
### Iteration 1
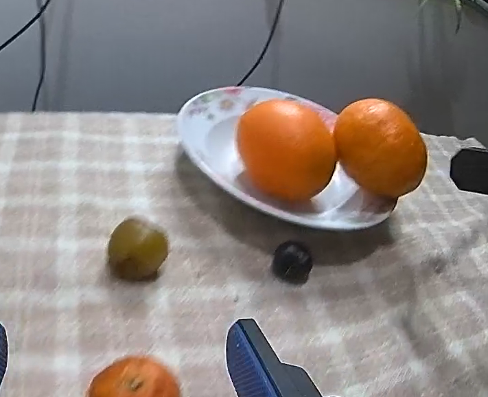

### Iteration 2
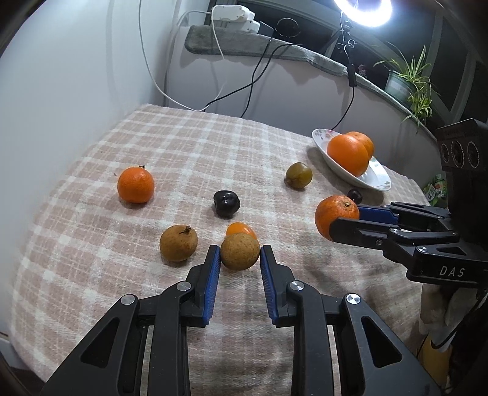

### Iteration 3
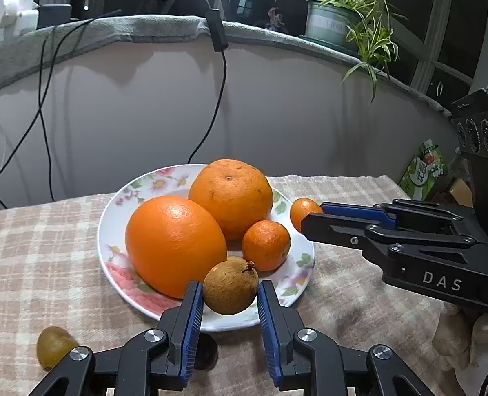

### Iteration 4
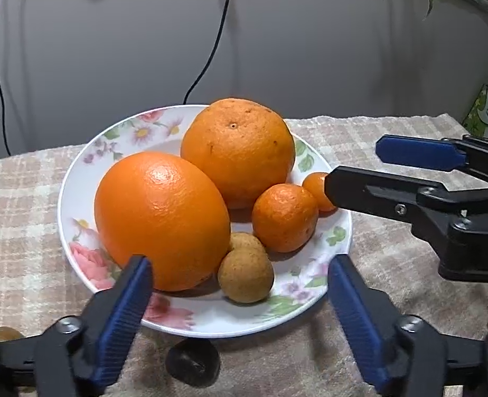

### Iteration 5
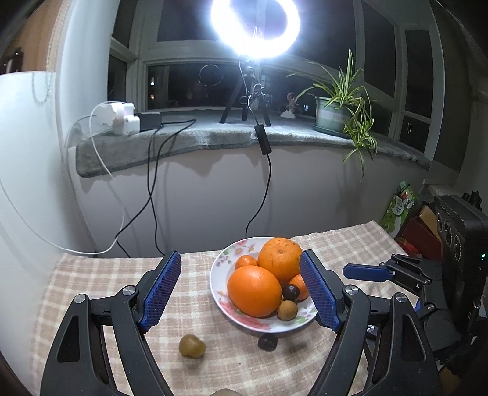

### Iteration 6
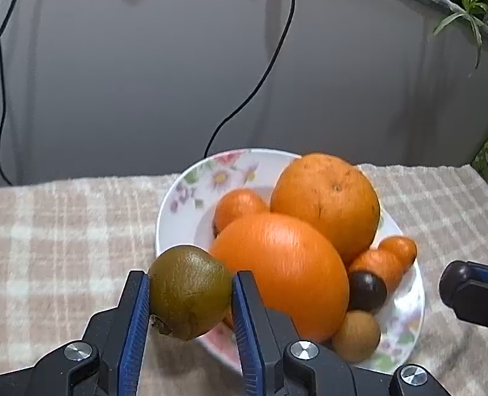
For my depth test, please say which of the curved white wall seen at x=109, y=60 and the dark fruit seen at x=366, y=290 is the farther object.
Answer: The curved white wall.
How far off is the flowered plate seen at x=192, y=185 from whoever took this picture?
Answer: 0.228 m.
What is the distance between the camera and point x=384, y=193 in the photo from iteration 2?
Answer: 0.295 m.
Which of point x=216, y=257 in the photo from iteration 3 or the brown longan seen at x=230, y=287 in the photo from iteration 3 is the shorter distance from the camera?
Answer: The brown longan seen at x=230, y=287 in the photo from iteration 3.
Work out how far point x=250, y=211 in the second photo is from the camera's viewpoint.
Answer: 0.190 m.
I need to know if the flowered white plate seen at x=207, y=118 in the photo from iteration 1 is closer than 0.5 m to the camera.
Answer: Yep.
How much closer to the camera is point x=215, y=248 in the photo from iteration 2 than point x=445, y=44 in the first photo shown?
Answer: 0.510 m.
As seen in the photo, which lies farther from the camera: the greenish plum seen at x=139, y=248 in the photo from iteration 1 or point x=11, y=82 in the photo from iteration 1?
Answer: Point x=11, y=82 in the photo from iteration 1.
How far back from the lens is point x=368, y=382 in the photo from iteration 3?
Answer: 0.057 m.
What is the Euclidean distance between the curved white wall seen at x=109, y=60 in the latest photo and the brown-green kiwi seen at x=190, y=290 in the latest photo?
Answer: 0.300 m.
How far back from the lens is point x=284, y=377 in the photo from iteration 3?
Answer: 0.061 m.
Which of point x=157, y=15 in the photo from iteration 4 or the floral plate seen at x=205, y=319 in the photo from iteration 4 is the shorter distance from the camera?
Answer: The floral plate seen at x=205, y=319 in the photo from iteration 4.
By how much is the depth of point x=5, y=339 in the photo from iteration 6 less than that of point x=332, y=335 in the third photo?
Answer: 0.024 m.
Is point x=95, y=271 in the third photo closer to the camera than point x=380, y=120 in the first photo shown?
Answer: Yep.
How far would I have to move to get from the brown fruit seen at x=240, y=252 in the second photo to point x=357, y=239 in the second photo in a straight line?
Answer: 0.080 m.
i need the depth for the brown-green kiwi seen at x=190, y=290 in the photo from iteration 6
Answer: 0.114 m.
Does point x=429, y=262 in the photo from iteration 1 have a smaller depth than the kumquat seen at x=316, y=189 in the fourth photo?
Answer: Nope.
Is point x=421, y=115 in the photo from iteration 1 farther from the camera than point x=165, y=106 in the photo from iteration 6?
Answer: Yep.
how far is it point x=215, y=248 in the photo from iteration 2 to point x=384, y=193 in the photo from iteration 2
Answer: 0.355 m.
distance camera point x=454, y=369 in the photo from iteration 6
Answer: 0.218 m.
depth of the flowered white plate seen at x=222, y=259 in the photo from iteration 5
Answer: 0.288 m.
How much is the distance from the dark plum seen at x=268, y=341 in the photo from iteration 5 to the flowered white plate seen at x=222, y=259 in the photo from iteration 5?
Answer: 0.147 m.
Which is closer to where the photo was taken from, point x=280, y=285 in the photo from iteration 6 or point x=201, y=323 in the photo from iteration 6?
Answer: Point x=201, y=323 in the photo from iteration 6.
